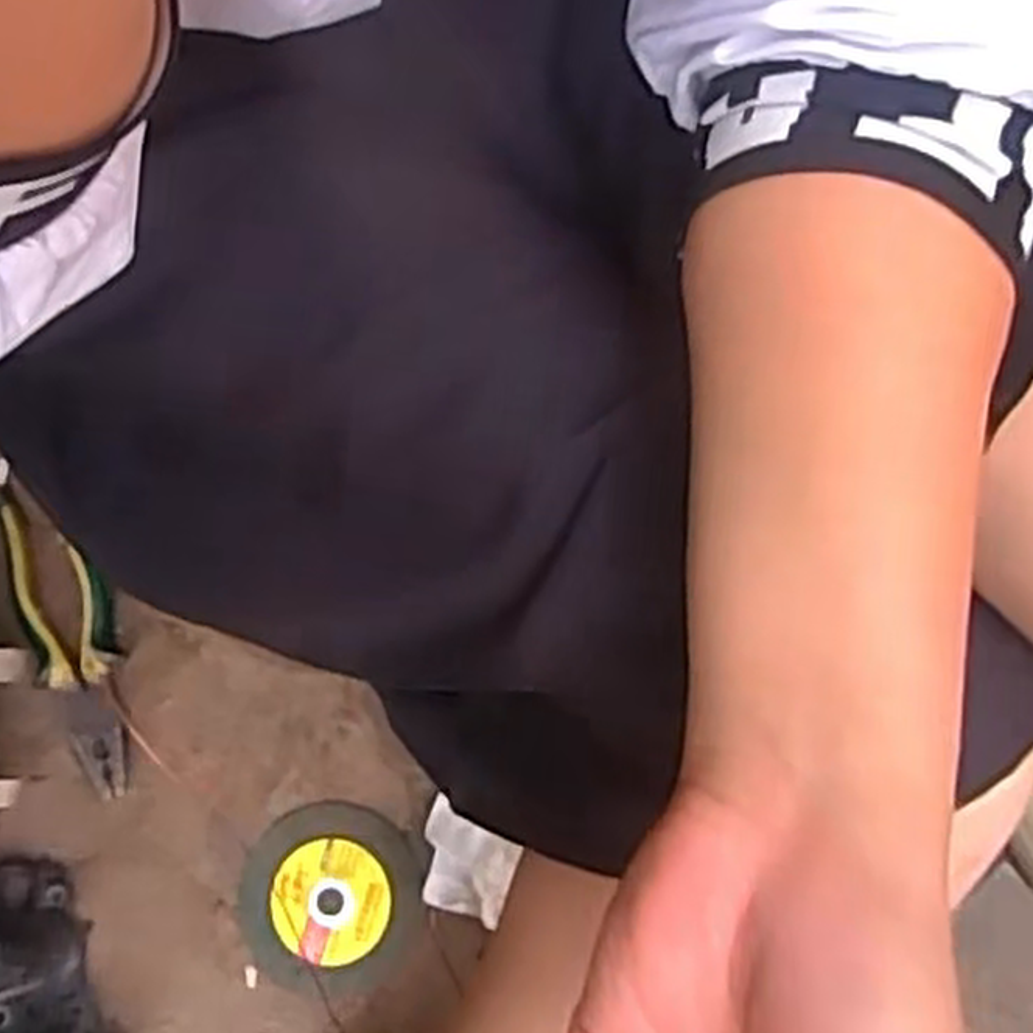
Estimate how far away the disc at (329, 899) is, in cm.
70.0
